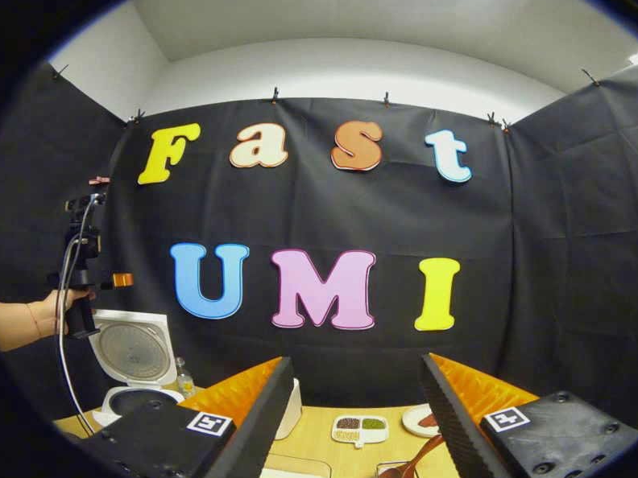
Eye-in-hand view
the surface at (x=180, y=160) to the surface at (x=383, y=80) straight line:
117.6 centimeters
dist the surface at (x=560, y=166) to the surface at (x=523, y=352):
87.6 centimeters
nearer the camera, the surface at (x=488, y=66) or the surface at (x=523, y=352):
the surface at (x=523, y=352)
